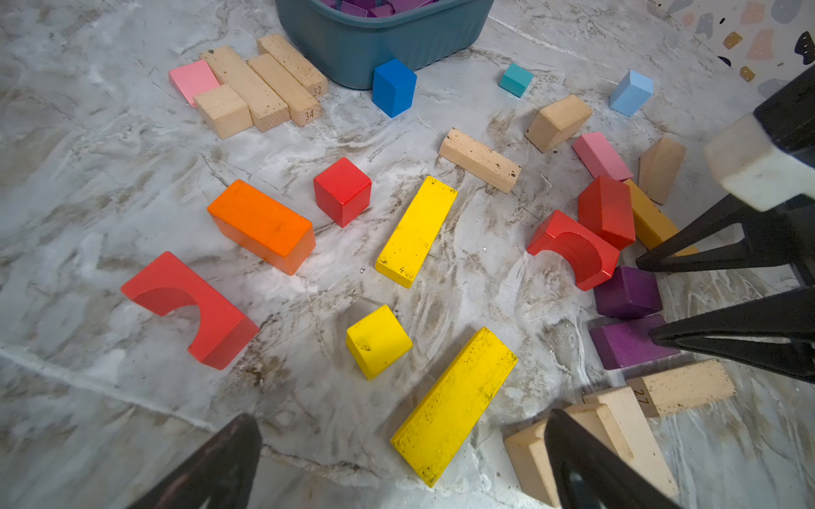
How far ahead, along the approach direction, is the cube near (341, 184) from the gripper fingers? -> 13.4 cm
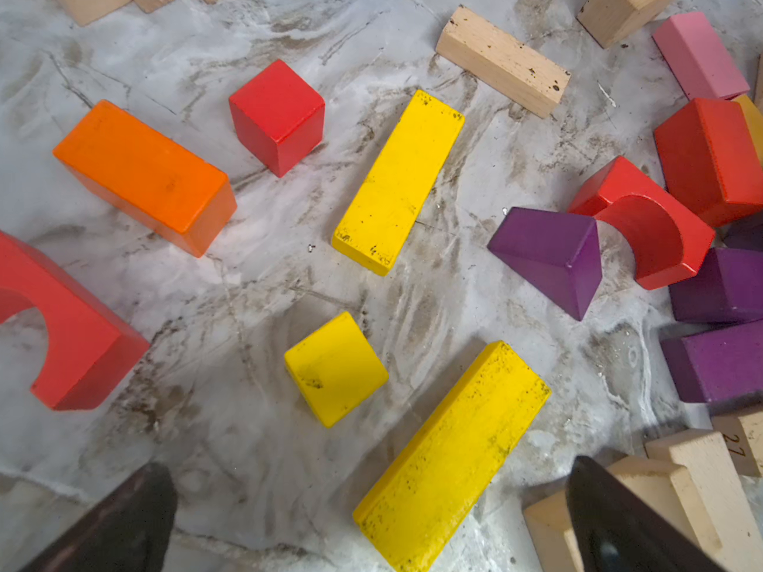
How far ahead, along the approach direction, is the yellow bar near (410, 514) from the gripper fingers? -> 2.4 cm
